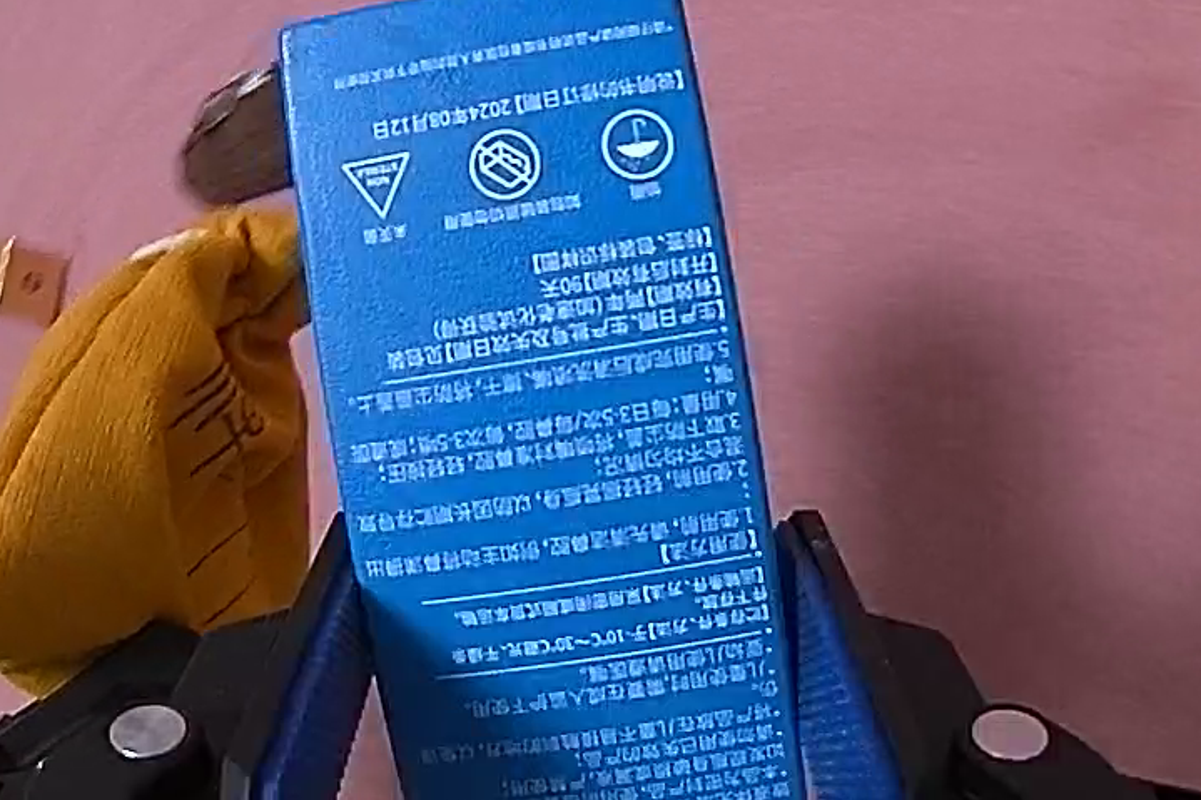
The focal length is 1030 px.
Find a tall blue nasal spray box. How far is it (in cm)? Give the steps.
Pixel: (498, 159)
Opposite edges: (375, 649), (777, 584)
Size in pixels = sqrt((777 - 375)^2 + (649 - 584)^2) = 407 px
True size: about 4.4 cm
Distance = focal length * true size / size in pixels = 1030 * 4.4 / 407 = 11.1 cm
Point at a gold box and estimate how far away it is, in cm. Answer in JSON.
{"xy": [15, 279], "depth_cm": 46.7}
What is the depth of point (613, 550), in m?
0.10
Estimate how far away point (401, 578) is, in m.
0.10
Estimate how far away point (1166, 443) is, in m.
0.21
